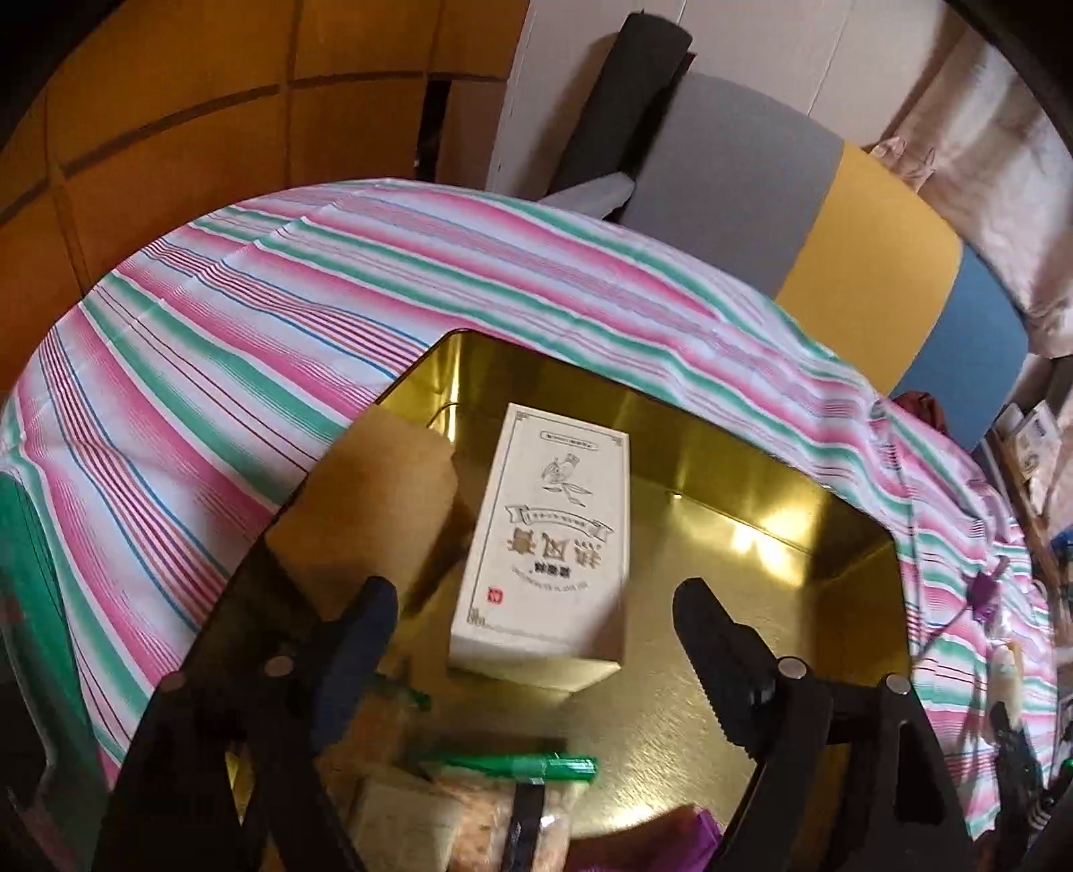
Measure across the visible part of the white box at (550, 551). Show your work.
Physical size: about 5.1 cm
Edges: (473, 532), (629, 571)
Size in pixels = sqrt((629 - 473)^2 + (571 - 532)^2) = 161 px
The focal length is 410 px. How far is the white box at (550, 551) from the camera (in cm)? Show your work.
Distance = focal length * physical size / size in pixels = 410 * 5.1 / 161 = 13.0 cm
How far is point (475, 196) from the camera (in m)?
0.38
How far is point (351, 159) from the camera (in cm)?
57.8
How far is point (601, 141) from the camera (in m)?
0.72
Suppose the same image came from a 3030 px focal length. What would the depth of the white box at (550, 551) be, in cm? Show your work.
Distance = focal length * physical size / size in pixels = 3030 * 5.1 / 161 = 96.0 cm
